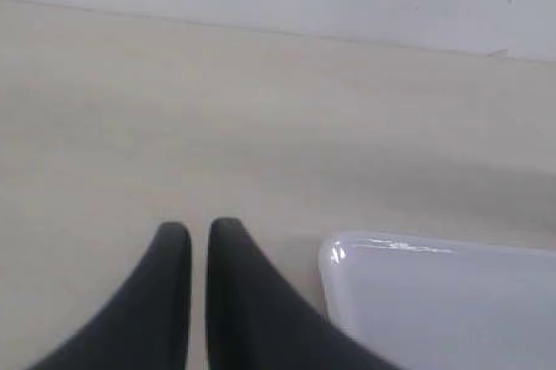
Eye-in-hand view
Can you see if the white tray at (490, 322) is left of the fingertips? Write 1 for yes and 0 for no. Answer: 0
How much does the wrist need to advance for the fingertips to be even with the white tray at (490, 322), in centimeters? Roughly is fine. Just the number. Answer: 19
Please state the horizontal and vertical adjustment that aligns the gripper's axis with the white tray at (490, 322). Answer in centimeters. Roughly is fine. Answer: right 17 / down 16
